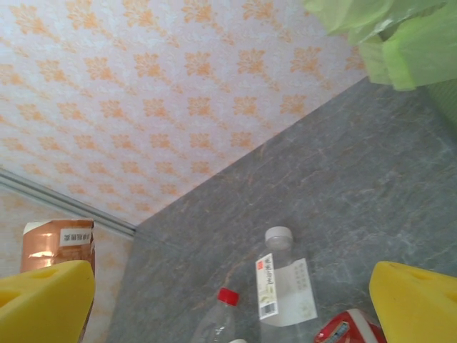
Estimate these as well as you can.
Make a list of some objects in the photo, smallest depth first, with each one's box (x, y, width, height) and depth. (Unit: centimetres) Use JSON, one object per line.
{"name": "green plastic bag", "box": [383, 1, 74, 89], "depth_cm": 16.5}
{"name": "green plastic bag", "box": [358, 36, 34, 48], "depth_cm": 21.1}
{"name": "brown can", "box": [21, 219, 74, 56], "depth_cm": 22.8}
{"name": "clear bottle white cap", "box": [265, 227, 28, 15], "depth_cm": 41.6}
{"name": "clear bottle red cap", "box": [218, 288, 21, 18], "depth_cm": 42.1}

